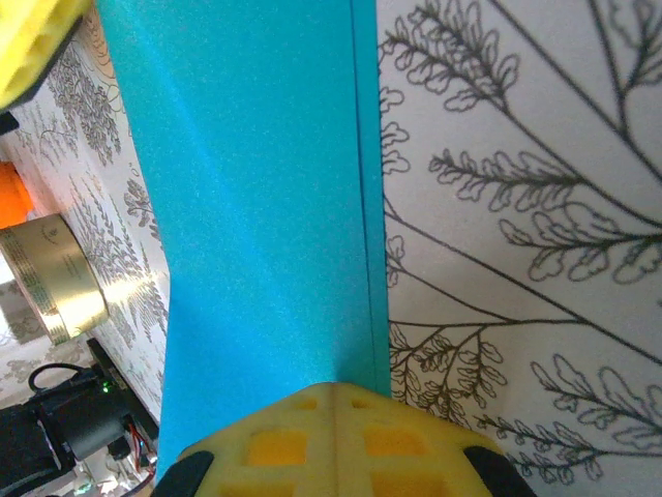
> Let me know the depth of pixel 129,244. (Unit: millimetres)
186
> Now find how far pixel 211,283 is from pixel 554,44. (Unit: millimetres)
106
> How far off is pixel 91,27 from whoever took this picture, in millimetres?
118
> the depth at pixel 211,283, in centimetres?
12.1
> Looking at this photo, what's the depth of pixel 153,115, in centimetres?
10.8
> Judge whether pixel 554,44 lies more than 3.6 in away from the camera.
No
